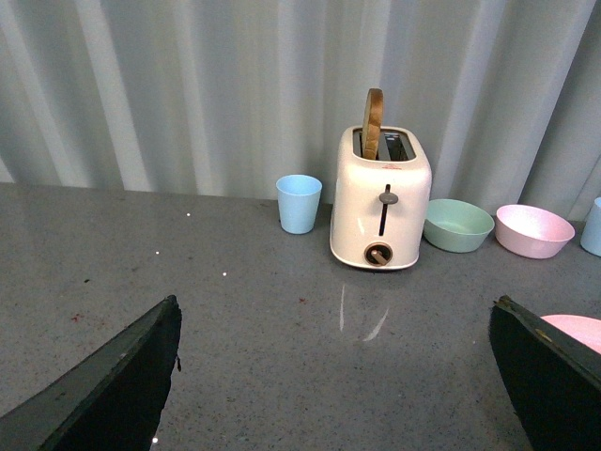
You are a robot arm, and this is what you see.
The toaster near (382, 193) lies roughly 40 cm from the fingertips.
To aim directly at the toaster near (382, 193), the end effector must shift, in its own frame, down.
